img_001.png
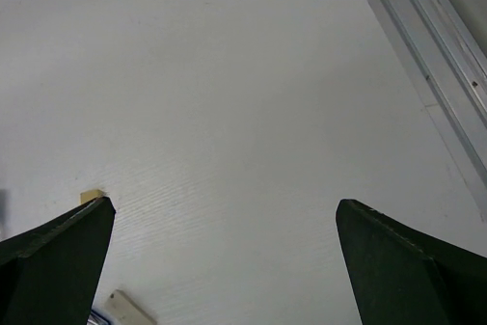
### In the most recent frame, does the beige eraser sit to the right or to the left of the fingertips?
Left.

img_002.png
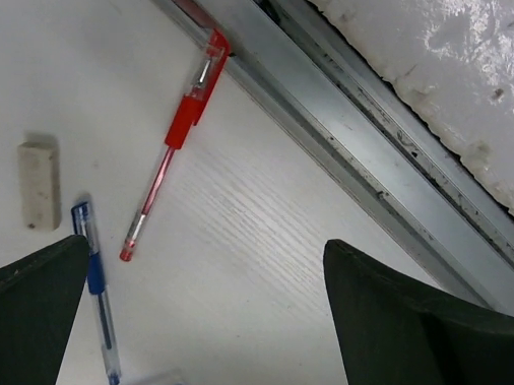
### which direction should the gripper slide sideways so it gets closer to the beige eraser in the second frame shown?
Left.

